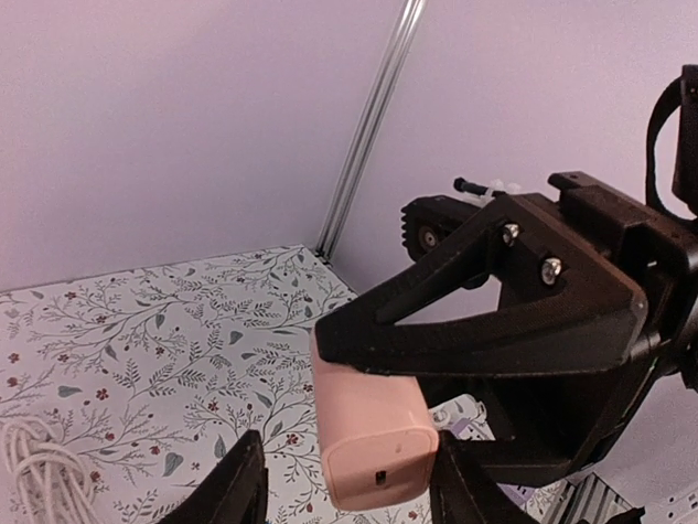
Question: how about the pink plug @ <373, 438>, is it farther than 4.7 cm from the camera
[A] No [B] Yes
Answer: [B] Yes

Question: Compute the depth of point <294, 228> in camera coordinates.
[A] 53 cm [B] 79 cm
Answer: [B] 79 cm

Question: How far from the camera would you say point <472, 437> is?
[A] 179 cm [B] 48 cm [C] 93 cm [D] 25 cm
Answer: [B] 48 cm

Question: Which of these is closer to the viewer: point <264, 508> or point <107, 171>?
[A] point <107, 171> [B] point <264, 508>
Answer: [B] point <264, 508>

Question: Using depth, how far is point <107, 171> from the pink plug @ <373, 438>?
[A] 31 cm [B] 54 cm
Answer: [B] 54 cm

